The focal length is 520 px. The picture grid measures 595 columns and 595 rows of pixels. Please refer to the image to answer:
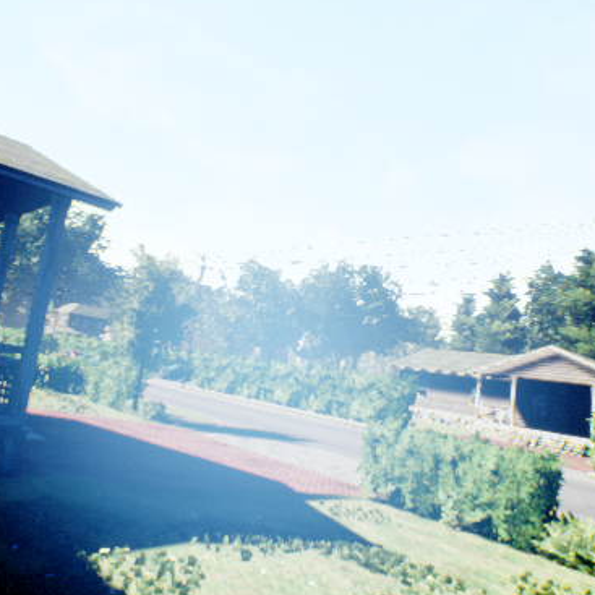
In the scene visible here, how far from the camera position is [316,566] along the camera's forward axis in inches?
221

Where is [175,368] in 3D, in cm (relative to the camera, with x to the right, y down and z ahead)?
(-1280, 751, 5377)

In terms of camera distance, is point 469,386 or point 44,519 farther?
point 469,386

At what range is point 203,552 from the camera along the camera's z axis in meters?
5.46

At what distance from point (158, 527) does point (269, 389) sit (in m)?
36.2

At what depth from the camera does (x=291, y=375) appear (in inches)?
1521

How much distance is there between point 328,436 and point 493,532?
42.8 ft

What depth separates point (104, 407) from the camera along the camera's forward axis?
21.7 metres

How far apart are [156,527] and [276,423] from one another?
20597 mm

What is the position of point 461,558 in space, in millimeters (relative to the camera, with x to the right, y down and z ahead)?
(2596, 4184, 8470)

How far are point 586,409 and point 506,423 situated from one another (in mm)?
5461

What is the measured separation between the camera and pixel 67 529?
5.36 meters

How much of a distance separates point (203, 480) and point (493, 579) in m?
5.23

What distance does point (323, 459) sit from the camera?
669 inches

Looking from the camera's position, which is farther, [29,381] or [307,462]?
[307,462]

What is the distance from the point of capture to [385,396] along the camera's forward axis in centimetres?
3280

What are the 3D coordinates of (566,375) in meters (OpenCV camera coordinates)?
(17.45, 5.11, 34.59)

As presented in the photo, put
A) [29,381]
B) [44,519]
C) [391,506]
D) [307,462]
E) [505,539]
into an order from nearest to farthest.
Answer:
[44,519]
[29,381]
[505,539]
[391,506]
[307,462]

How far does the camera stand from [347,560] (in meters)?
6.36

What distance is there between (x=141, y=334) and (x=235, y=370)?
2314cm

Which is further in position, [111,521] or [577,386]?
[577,386]

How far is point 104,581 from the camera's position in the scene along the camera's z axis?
4448 millimetres

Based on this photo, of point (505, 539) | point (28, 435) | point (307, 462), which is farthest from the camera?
point (307, 462)
